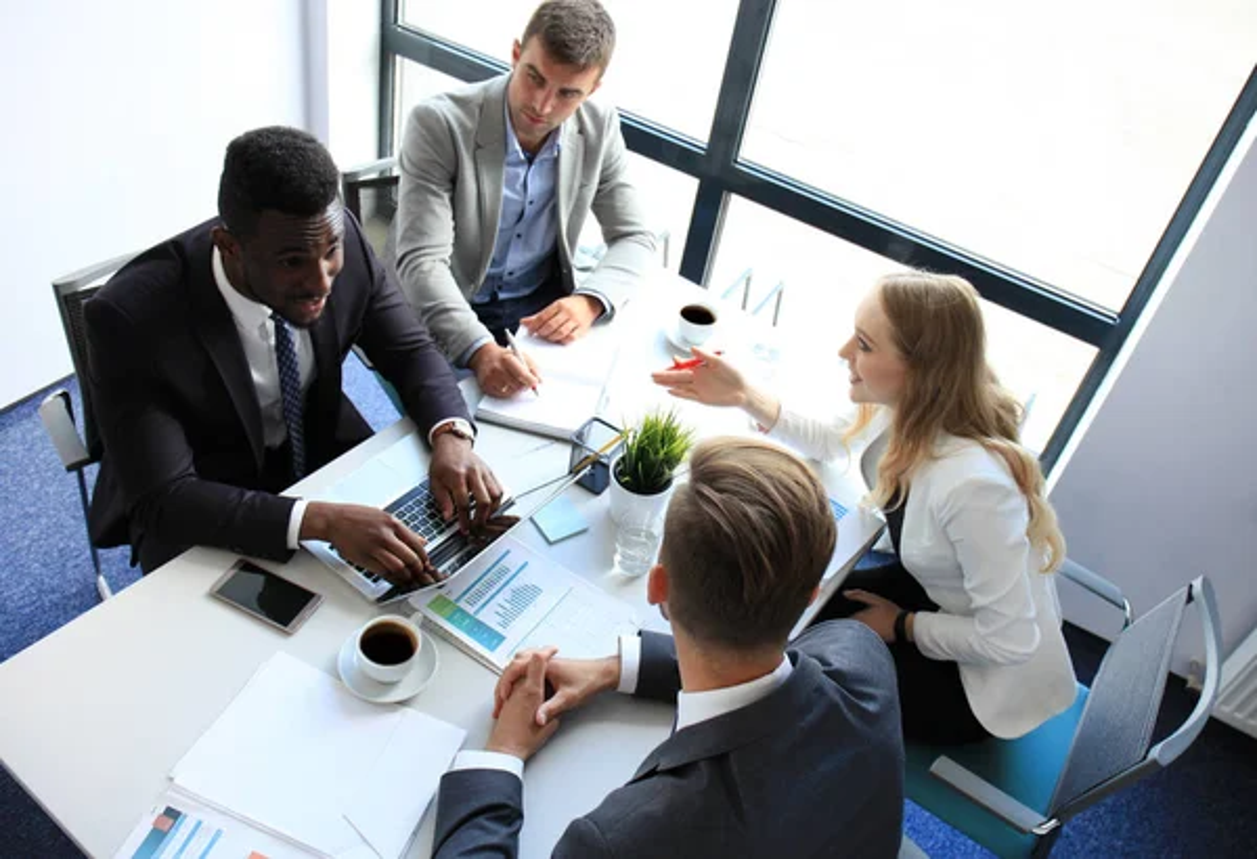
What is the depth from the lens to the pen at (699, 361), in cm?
185.5
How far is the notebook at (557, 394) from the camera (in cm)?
181.5
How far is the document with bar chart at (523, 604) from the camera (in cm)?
135.9
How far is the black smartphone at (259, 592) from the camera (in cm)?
129.5
